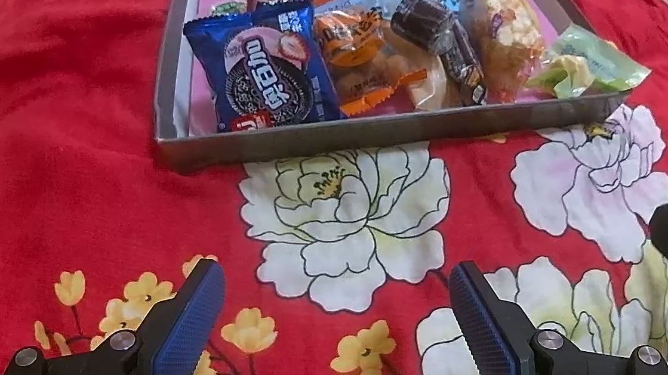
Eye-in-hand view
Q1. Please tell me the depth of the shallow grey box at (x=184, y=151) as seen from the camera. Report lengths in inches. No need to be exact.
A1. 6 inches.

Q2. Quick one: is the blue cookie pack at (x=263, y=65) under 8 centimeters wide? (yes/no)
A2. Yes.

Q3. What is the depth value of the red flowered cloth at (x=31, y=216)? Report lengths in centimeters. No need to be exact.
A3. 15 centimeters.

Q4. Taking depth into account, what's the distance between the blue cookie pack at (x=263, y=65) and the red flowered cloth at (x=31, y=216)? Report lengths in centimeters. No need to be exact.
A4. 16 centimeters.

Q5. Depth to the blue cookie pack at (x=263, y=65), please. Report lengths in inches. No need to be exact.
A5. 6 inches.

